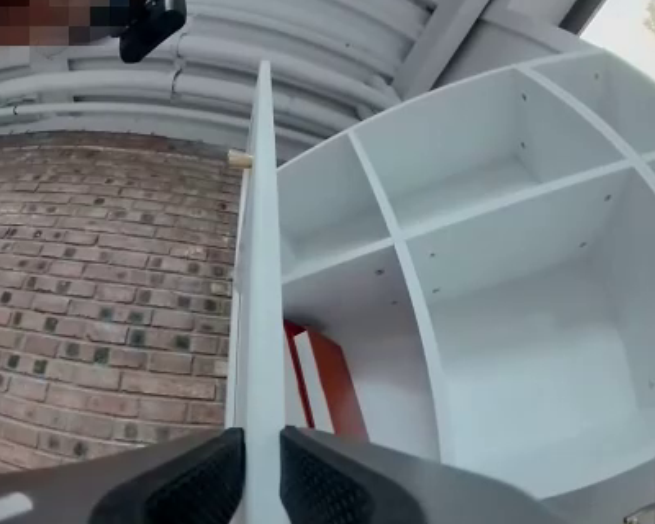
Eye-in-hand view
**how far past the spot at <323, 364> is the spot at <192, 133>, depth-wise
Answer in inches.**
25.8 inches

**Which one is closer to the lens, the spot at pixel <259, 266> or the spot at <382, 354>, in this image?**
the spot at pixel <259, 266>

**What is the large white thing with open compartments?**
It is a shelving unit with open cubbies.

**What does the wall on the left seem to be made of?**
Brick

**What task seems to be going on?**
The gripper seems to be grasping or moving the edge of a white panel on a shelf unit.

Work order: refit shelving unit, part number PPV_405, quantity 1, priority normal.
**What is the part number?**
The part number is PPV_405.

